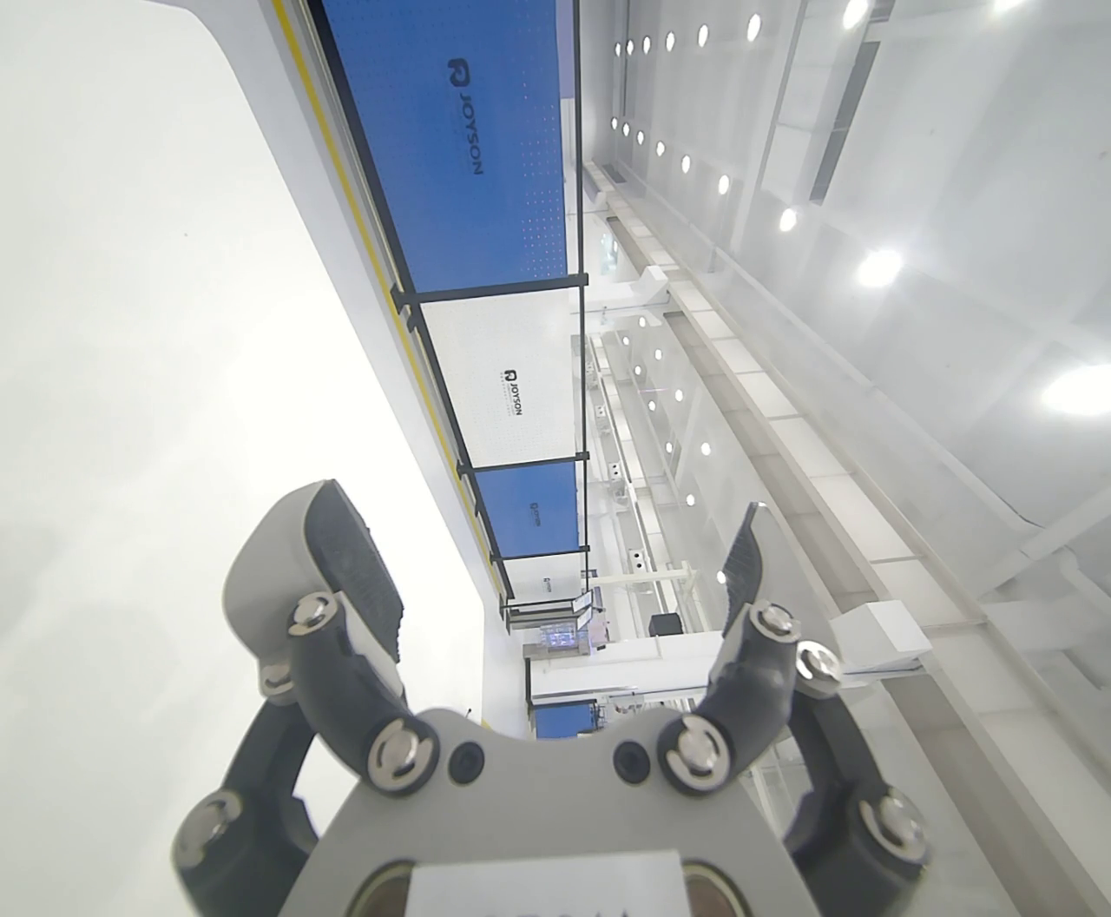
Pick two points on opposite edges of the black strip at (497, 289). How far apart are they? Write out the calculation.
True size ≈ 103.8 cm
Opposite edges: (403, 301), (589, 279)
Size in pixels = √((589 − 403)² + (301 − 279)²) = 187 px
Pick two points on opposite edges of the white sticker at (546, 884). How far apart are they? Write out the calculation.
True size ≈ 3.3 cm
Opposite edges: (410, 884), (683, 884)
Size in pixels = 683 − 410 = 273 px
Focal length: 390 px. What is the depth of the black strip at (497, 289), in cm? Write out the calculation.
Depth = focal length × true size / size in pixels = 390 × 103.8 / 187 = 216.5 cm
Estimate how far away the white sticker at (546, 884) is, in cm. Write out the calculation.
Depth = focal length × true size / size in pixels = 390 × 3.3 / 273 = 4.7 cm
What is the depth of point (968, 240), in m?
2.404
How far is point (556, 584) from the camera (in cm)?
397.7
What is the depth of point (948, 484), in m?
2.911
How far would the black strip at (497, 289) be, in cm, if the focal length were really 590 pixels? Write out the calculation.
Depth = focal length × true size / size in pixels = 590 × 103.8 / 187 = 327.5 cm
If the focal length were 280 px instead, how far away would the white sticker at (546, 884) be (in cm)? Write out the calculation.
Depth = focal length × true size / size in pixels = 280 × 3.3 / 273 = 3.4 cm
